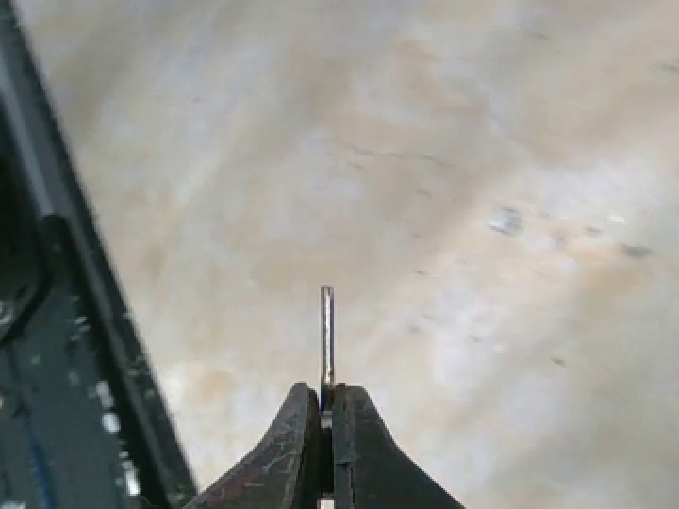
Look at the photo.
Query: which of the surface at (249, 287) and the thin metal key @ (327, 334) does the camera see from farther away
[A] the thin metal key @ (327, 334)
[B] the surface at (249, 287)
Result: B
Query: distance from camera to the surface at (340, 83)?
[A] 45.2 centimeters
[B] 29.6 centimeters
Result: B
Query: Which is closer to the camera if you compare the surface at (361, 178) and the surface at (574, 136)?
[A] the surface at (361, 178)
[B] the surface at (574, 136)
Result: B
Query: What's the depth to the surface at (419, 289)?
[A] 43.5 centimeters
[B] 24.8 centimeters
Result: B
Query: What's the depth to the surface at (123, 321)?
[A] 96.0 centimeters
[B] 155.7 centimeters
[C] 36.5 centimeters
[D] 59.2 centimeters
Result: C
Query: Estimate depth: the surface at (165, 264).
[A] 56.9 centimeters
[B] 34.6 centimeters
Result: B
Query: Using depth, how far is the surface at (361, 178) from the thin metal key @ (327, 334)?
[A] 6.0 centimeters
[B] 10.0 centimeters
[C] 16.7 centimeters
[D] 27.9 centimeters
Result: A
